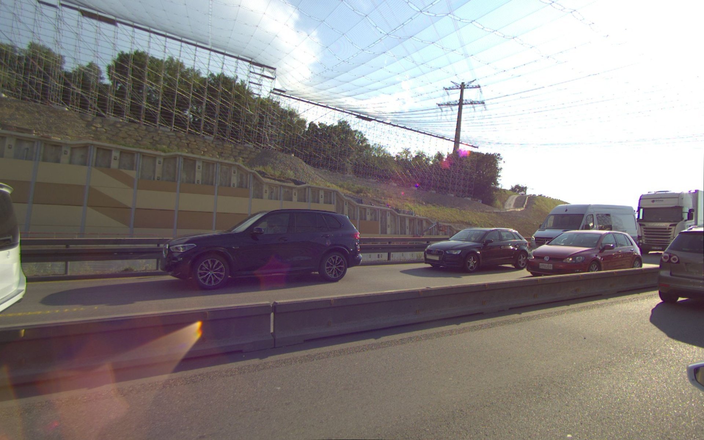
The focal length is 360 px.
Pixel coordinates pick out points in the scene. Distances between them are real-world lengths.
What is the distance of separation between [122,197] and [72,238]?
4317cm

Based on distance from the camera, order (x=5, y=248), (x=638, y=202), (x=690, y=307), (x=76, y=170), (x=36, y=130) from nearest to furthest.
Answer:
(x=5, y=248) < (x=690, y=307) < (x=638, y=202) < (x=76, y=170) < (x=36, y=130)

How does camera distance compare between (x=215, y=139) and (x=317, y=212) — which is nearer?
(x=317, y=212)

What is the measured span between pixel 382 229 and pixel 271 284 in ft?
203

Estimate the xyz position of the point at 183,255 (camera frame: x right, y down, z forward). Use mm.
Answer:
(-3535, 646, 7460)

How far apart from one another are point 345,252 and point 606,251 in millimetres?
7505

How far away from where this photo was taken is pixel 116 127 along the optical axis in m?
60.8

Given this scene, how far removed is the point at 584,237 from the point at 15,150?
183ft

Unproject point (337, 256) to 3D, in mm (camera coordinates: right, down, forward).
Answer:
(-425, 815, 9180)

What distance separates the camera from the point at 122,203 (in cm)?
4566

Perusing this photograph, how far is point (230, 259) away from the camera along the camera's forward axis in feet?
26.2

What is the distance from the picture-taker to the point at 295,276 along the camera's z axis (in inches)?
366

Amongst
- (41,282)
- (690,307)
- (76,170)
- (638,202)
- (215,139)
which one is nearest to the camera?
(41,282)

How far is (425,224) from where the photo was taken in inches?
3029

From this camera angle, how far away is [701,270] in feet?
20.5

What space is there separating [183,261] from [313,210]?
5324cm

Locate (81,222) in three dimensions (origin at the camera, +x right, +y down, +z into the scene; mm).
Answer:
(-32640, 20, 43120)

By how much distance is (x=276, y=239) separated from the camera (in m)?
8.54

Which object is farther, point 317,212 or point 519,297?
point 317,212

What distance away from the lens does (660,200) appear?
21.9 metres

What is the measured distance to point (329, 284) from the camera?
8377mm

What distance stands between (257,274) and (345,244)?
2.48m

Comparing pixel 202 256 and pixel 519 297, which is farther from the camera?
pixel 202 256
